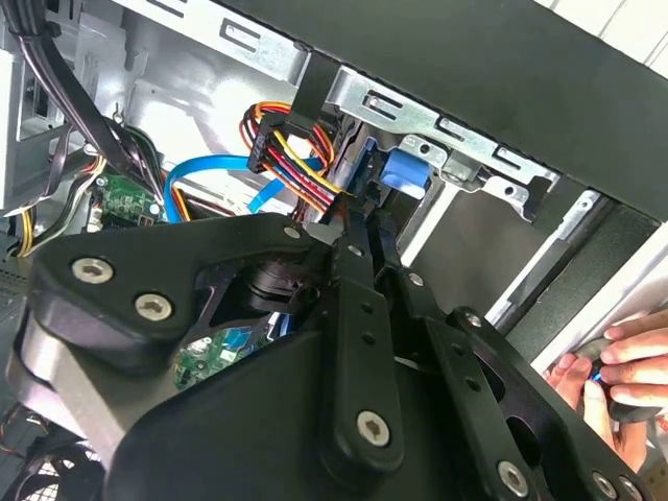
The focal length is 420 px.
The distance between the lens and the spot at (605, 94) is 12.2 centimetres.
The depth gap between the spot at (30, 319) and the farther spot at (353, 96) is 6.2 centimetres.
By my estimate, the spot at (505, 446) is 7.0 centimetres from the camera.
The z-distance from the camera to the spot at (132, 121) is 30.0 centimetres.
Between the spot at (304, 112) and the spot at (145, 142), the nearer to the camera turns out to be the spot at (304, 112).
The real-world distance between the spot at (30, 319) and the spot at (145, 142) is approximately 20.0 centimetres.
